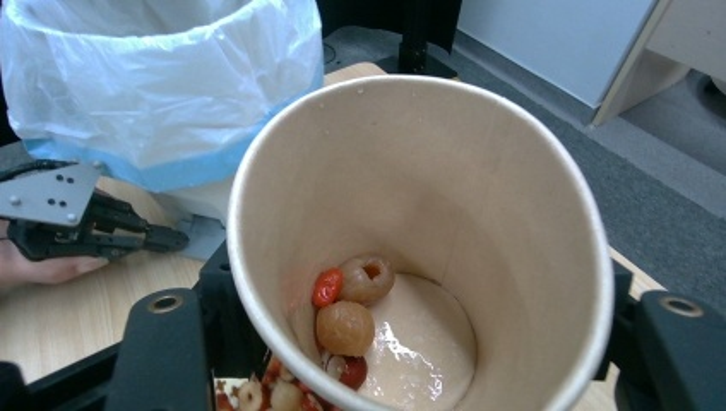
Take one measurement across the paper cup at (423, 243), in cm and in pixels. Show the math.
Real span: about 7.0 cm
Opposite edges: (228, 243), (606, 243)
Apparent span = 606 - 228 = 378 px
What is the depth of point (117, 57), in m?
0.23
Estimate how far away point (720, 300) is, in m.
0.98
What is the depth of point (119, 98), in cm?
24.7
